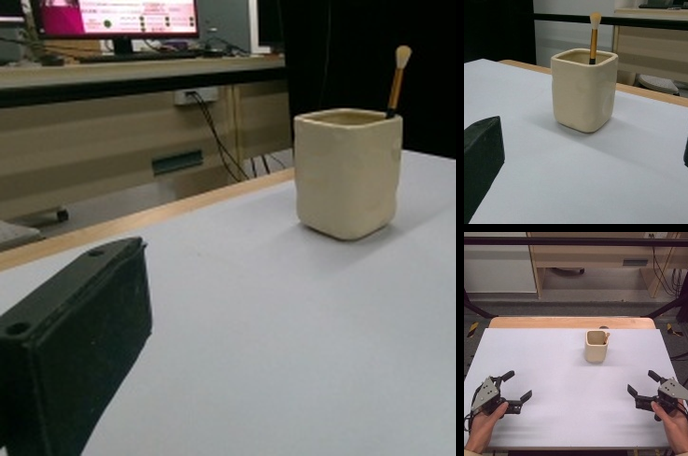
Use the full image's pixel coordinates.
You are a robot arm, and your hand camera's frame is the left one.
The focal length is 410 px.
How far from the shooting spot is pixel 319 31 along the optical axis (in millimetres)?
1320

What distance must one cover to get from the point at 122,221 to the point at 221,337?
0.283m

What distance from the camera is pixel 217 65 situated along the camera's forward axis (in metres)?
1.374

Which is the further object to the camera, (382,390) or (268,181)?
(268,181)

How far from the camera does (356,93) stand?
1249 millimetres

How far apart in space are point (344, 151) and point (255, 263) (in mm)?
121

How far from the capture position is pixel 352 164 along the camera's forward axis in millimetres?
336

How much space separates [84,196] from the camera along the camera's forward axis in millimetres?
1477

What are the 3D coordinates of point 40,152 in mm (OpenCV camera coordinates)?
(-557, -228, 1356)

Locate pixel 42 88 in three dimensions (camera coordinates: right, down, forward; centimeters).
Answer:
(-41.0, -31.6, 100.8)

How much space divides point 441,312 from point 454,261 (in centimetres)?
8.0

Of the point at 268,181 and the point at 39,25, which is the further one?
the point at 39,25

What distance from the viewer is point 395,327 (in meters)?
0.256

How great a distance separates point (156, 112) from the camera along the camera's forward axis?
1503mm

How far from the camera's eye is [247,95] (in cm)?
165.1

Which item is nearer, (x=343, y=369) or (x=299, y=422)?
(x=299, y=422)

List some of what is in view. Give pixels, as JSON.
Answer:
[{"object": "lit monitor", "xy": [137, 17]}]

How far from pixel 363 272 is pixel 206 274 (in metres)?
0.129
